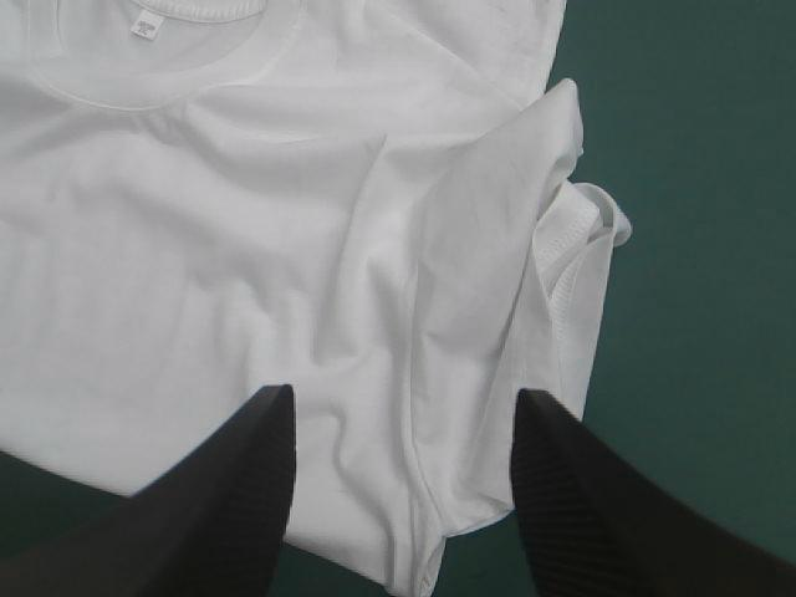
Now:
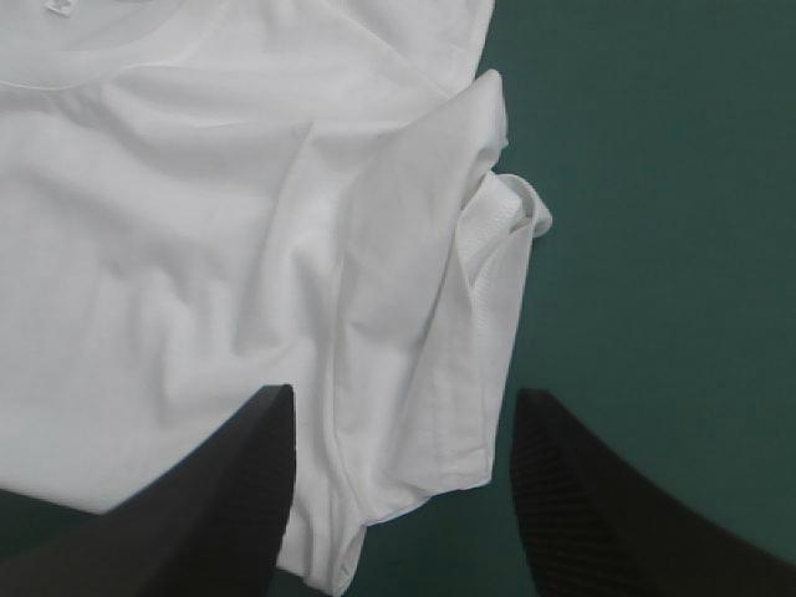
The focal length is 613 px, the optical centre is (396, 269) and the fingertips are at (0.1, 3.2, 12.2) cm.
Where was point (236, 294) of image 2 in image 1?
[315, 304]
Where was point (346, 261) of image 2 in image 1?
[421, 272]
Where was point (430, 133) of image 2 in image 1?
[505, 144]
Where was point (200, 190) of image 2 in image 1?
[279, 204]
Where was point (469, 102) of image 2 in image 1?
[544, 113]
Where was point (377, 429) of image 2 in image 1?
[456, 440]
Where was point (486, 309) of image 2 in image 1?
[564, 320]
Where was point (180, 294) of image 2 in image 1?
[262, 304]
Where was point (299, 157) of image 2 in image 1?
[373, 170]
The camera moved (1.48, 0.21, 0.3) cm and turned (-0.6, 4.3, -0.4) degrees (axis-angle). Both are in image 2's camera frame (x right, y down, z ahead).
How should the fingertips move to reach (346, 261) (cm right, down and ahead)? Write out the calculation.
Same point in image 1: (421, 272)
Lens distortion: small
Without the rotation = (421, 272) rotated by (0.6, -4.3, 0.4) degrees = (375, 266)
Shift in x = 375 - 346 = 29 px
Pixels from centre = 375 - 396 = -21 px
Depth = (focal length * move right - pixels from centre * move ahead) / shift = (613 * 1.48 - (-21) * 0.3) / 29 = (907.24 - (-6.3)) / 29 = 913.54 / 29 = 31.5 cm
Right of the camera = (x - centre x) * depth / focal length = (346 - 396) * 31.5 / 613 = -2.6 cm
Down from the camera = (y - centre y) * depth / focal length = (261 - 269) * 31.5 / 613 = -0.4 cm
Offset = (right, down, depth) - fingertips = (-2.6, -0.4, 31.5) - (0.1, 3.2, 12.2) = (-2.7, -3.6, 19.3) cm
Between the fingers? no
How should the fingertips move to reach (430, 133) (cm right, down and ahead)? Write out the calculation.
Same point in image 1: (505, 144)
Lens distortion: small
Without the rotation = (505, 144) rotated by (0.6, -4.3, 0.4) degrees = (459, 139)
Shift in x = 459 - 430 = 29 px
Pixels from centre = 459 - 396 = 63 px
Depth = (focal length * move right - pixels from centre * move ahead) / shift = (613 * 1.48 - 63 * 0.3) / 29 = (907.24 - 18.9) / 29 = 888.34 / 29 = 30.6 cm
Right of the camera = (x - centre x) * depth / focal length = (430 - 396) * 30.6 / 613 = 1.7 cm
Down from the camera = (y - centre y) * depth / focal length = (133 - 269) * 30.6 / 613 = -6.8 cm
Offset = (right, down, depth) - fingertips = (1.7, -6.8, 30.6) - (0.1, 3.2, 12.2) = (1.6, -10.0, 18.4) cm
Between the fingers? no
